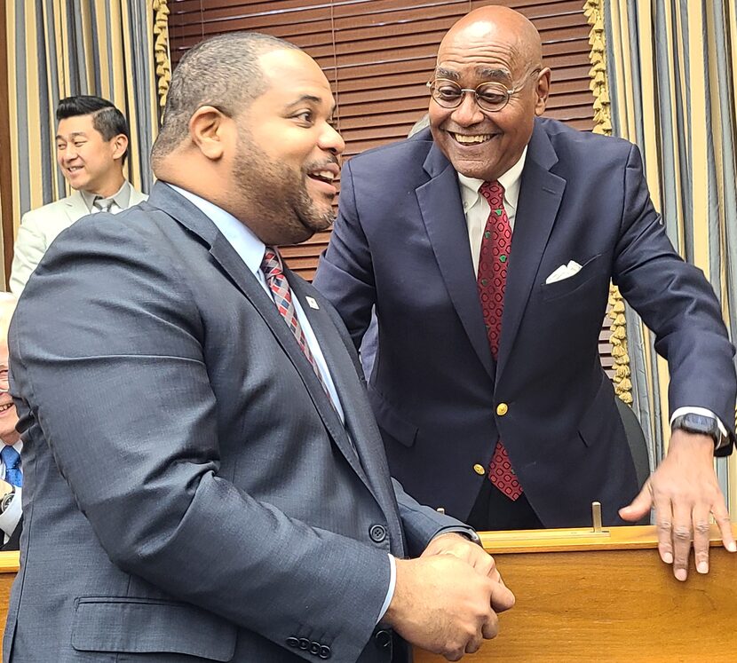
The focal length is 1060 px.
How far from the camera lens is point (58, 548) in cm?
123

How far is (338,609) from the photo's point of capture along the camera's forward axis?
119 centimetres

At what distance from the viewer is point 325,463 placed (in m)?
1.30

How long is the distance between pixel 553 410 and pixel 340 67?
236cm

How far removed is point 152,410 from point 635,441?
1.55 metres

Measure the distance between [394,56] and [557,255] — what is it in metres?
2.16

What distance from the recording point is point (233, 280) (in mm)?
1346

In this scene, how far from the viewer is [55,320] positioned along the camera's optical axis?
1.21 meters

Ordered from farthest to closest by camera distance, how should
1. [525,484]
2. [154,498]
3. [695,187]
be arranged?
[695,187], [525,484], [154,498]

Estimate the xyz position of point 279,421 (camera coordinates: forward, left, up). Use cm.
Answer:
(127, 11, -11)

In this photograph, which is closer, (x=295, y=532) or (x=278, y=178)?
(x=295, y=532)

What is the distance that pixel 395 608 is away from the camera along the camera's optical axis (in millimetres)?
1216

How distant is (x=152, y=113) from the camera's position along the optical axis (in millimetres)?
4180

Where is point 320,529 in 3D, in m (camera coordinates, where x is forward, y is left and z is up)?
(1.23, 0.06, -0.23)

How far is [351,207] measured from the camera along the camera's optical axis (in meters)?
2.23

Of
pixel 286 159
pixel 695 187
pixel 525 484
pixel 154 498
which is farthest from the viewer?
pixel 695 187

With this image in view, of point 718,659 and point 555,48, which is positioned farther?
point 555,48

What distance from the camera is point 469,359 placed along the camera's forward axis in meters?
2.14

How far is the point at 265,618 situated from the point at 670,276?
1185 millimetres

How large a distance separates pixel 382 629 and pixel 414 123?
303 cm

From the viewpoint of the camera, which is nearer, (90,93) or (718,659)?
(718,659)

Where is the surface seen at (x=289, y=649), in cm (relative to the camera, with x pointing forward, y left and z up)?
(120, 9, -36)

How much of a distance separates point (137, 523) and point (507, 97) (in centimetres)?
125
